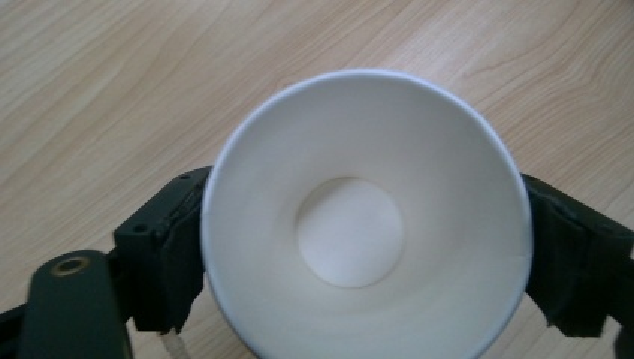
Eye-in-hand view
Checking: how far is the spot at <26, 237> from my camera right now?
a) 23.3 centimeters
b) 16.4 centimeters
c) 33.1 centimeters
b) 16.4 centimeters
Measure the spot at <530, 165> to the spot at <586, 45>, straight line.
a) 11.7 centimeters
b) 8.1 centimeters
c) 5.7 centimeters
b) 8.1 centimeters
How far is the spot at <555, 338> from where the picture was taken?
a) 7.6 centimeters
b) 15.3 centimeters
b) 15.3 centimeters
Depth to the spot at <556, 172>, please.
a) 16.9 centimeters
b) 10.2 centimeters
a) 16.9 centimeters
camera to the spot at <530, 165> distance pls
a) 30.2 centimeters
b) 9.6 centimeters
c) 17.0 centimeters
c) 17.0 centimeters
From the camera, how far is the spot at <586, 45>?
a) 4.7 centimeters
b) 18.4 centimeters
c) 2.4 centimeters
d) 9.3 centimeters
b) 18.4 centimeters
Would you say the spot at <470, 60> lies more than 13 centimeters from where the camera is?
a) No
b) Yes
b) Yes
